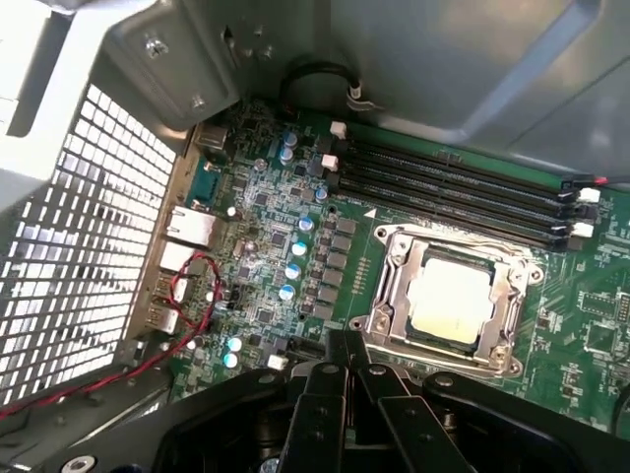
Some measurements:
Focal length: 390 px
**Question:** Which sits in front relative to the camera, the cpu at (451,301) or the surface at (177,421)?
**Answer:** surface at (177,421)

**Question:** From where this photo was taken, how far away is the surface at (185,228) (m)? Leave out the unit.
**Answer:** 0.205

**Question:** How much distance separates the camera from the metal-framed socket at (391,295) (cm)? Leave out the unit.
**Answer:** 22.3

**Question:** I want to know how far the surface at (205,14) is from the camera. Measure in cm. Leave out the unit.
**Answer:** 13.3

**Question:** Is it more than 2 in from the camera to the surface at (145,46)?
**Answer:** Yep.

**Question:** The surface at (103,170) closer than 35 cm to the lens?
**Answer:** Yep.

